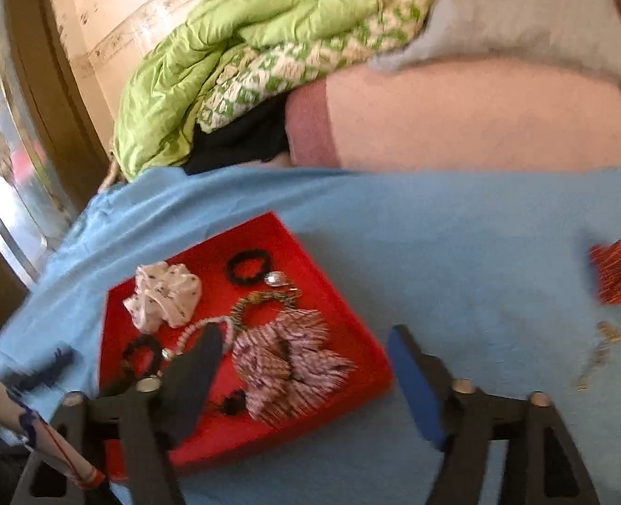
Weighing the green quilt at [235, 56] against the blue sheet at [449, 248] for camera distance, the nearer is the blue sheet.
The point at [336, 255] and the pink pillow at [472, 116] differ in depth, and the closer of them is the point at [336, 255].
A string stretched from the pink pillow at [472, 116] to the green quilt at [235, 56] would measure 0.477 m.
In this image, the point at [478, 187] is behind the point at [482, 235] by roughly 0.076 m.
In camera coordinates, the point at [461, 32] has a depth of 0.300 m.
